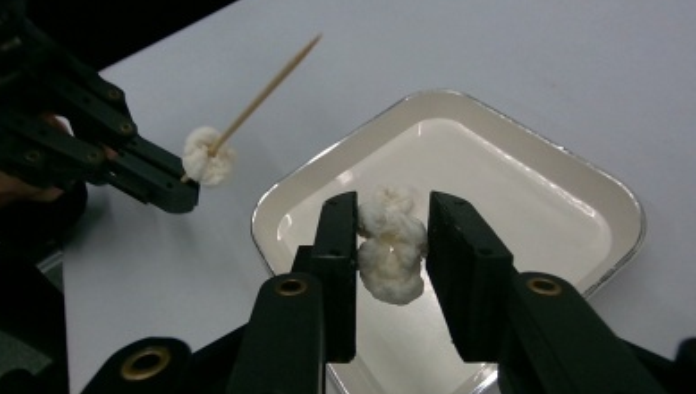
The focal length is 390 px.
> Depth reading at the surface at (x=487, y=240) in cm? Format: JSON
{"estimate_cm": 7.6}
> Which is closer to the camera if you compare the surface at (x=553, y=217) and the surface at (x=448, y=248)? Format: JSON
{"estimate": "surface at (x=448, y=248)"}
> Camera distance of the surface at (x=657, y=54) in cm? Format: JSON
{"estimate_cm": 23.5}
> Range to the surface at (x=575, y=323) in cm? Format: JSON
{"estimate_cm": 5.7}
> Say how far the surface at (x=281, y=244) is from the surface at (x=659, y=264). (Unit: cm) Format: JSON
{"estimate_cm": 18.1}
